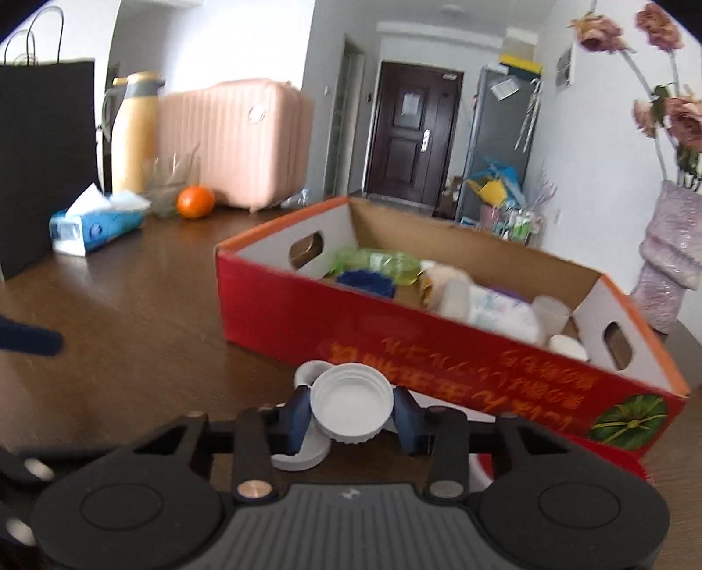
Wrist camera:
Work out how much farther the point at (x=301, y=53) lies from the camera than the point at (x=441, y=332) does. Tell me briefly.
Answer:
Roughly 188 centimeters.
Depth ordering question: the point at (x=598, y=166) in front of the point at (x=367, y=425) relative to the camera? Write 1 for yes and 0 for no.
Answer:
0
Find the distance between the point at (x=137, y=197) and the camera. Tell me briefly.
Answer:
Approximately 40 centimeters.
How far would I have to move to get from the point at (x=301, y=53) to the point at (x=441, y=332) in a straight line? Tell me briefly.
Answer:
Roughly 294 centimeters in a straight line.
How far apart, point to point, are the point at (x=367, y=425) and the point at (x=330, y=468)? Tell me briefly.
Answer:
Looks like 4 centimeters.
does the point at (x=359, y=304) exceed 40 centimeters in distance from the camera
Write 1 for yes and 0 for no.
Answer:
0
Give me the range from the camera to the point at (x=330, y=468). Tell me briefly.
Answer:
About 15 centimeters.
